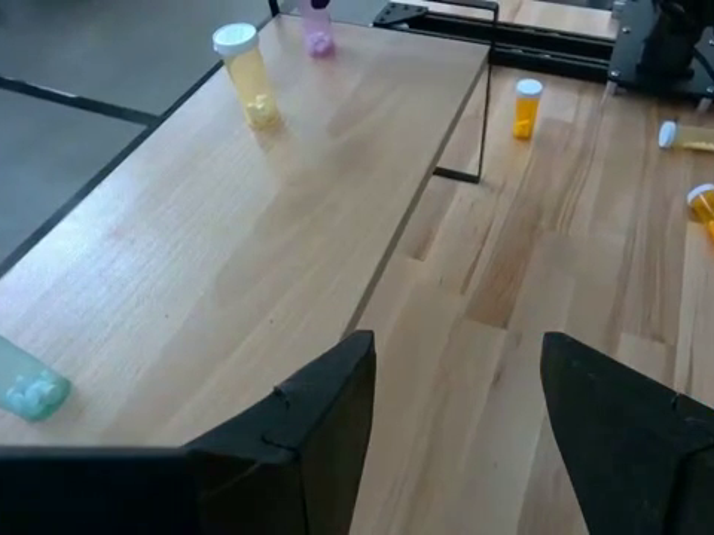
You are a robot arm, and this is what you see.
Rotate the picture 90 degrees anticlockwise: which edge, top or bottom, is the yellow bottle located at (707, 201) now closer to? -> top
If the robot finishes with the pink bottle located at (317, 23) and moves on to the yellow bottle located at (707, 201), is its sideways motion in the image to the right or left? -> right
